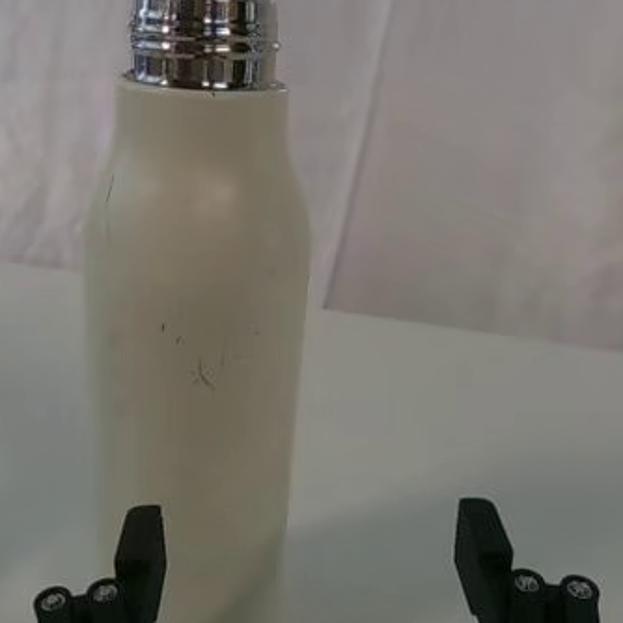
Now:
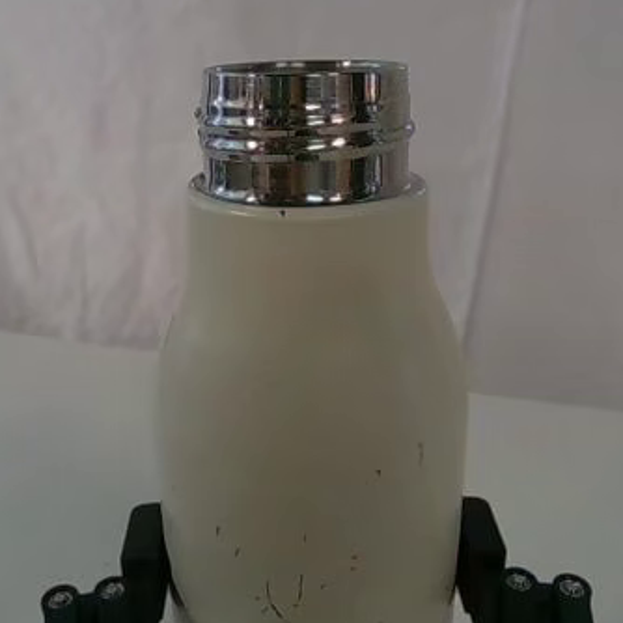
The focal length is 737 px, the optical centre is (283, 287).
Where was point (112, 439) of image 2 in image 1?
[19, 337]
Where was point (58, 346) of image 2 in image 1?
out of view
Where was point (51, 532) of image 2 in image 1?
out of view
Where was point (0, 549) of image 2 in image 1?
out of view
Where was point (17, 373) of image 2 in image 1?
out of view
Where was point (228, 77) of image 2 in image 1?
out of view
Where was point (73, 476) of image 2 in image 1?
out of view
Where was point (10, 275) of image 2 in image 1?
out of view
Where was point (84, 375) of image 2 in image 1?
out of view
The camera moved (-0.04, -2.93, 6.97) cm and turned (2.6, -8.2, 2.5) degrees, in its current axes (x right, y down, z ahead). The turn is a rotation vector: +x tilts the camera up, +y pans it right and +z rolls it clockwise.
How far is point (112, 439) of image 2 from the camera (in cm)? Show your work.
Match in image 1: (19, 337)
Lens distortion: small
Corrected for the turn = (19, 337) rotated by (-2.6, 8.2, -2.5) degrees = (135, 377)
Parallax in y = 377 - 439 = -62 px
Pixels from centre = 377 - 287 = 90 px
Depth = (focal length * move down - pixels from centre * move ahead) / parallax = (737 * (-2.93) - 90 * 6.97) / (-62) = (-2159.41 - 627.3) / (-62) = -2786.71 / (-62) = 44.9 cm
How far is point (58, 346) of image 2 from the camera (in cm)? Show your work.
Match in image 1: out of view, so can't triangulate
Estimated depth ≈ 57.9 cm
